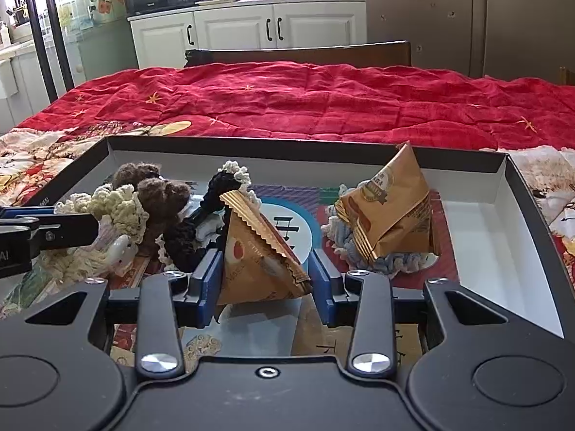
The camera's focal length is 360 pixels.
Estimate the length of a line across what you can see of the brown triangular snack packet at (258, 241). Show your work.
Actual size: about 3.7 cm
Opposite edges: (255, 209), (264, 299)
Size in the image = sqrt((264 - 255)^2 + (299 - 209)^2) = 90 px
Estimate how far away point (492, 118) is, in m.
0.335
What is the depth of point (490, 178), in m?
0.214
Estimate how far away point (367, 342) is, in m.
0.063
